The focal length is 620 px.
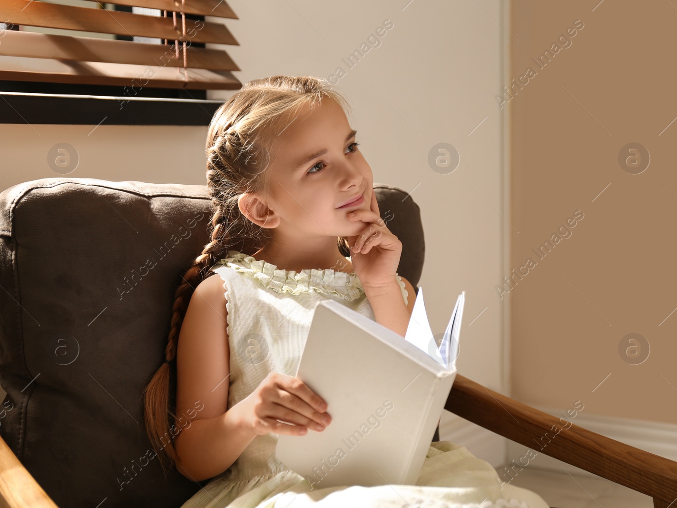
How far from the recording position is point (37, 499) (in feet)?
2.12

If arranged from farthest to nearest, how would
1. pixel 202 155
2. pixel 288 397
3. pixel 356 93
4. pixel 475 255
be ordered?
pixel 475 255
pixel 356 93
pixel 202 155
pixel 288 397

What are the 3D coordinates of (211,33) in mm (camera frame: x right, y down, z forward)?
(-252, -437, 1238)

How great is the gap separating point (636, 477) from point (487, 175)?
1.27 metres

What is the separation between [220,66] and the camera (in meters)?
1.25

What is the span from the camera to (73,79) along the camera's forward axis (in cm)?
110

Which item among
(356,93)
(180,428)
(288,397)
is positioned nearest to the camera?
(288,397)

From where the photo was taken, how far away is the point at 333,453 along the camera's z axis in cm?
77

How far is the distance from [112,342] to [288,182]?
343 millimetres

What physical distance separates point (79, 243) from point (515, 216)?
60.0 inches

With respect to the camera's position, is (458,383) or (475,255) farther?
(475,255)

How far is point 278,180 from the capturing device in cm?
97

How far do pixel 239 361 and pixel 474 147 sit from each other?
1218 mm

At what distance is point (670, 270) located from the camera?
5.88 feet

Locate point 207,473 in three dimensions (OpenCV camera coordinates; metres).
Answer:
(-0.19, 0.32, 0.91)

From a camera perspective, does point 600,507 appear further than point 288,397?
Yes

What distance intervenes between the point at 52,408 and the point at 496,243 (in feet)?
5.07

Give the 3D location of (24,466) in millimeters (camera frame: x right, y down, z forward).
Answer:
(-391, 264, 779)

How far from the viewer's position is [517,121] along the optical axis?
200 cm

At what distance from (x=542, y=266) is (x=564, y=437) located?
1.18 meters

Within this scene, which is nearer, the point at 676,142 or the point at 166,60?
the point at 166,60

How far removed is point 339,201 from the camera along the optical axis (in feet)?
3.15

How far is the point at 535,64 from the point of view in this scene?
6.33 feet
